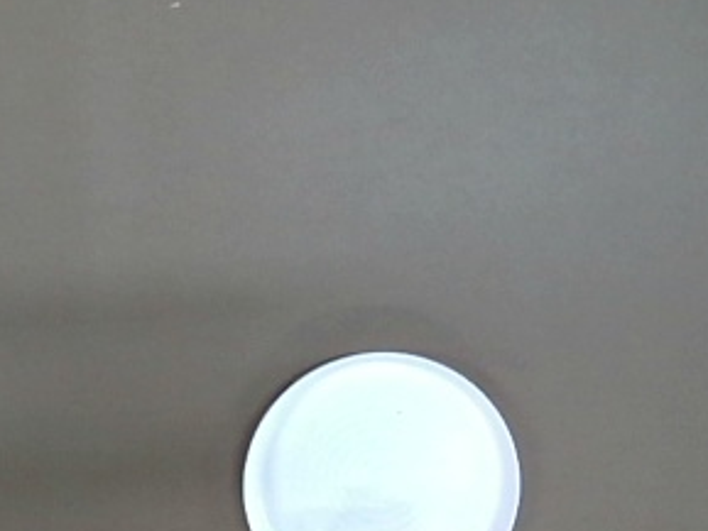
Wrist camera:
The point at 540,485 is how far from the camera? Measure in metres.

Around 0.647 m.

Can you measure the point at 177,302 to the point at 540,485? Measure in metres.

~0.276 m

How far away does the point at 554,172 sit from the point where this was shot? Measure in metres.

Somewhere near 0.635 m.

Tell me the distance from the viewpoint to the point at 434,204. Measure in metres.

Its depth is about 0.632 m.

Give an estimate of the distance between the point at 64,490 and the point at 554,172. Measure in metres.

roughly 0.392 m

Quick one: depth of the point at 177,302? Measure in metres.

Its depth is about 0.626 m.

